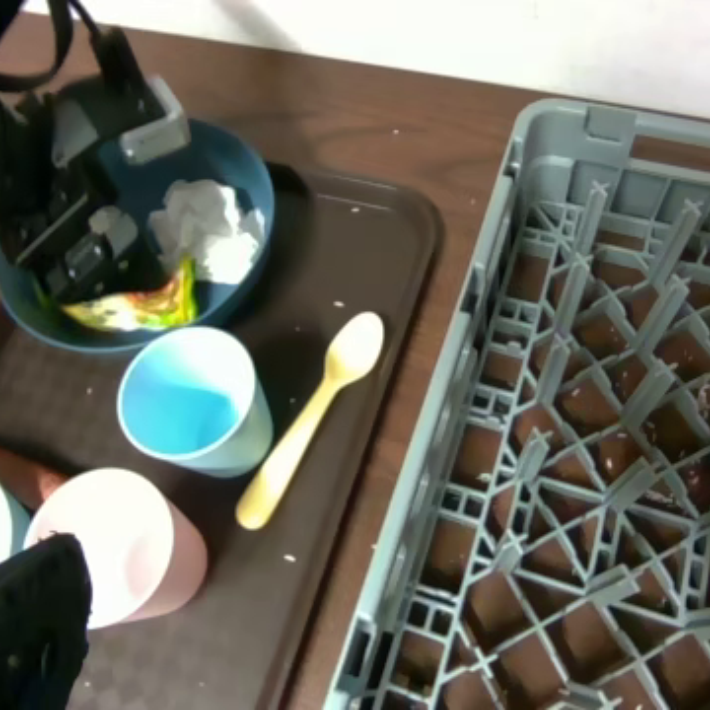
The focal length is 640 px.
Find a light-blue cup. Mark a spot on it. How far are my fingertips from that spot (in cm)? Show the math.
Where the fingertips would meet: pixel (388, 586), depth ≈ 9.5 cm
Light-blue cup: pixel (192, 407), depth ≈ 39.2 cm
Forward = object depth − fingertip depth = 39.2 − 9.5 = 29.7 cm
Right of the fingertips ≈ -12.1 cm
Down from the fingertips ≈ -0.1 cm
Distance = √(forward² + right² + down²) = √(29.7² + (-12.1)² + (-0.1)²) = 32.1 cm
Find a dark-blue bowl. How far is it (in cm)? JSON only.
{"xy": [219, 158], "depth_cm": 48.8}
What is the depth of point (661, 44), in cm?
47.0
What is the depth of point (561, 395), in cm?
41.1
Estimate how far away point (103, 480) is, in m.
0.326
